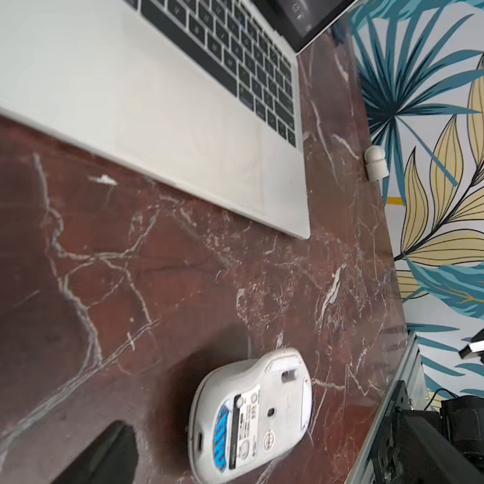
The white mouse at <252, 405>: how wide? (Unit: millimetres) The white mouse at <252, 405>: about 61mm.
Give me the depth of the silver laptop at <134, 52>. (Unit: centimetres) 19.4cm from the camera.
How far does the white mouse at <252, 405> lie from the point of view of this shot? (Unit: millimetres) 197mm or so.
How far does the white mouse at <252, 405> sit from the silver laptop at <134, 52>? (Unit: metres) Approximately 0.207m.
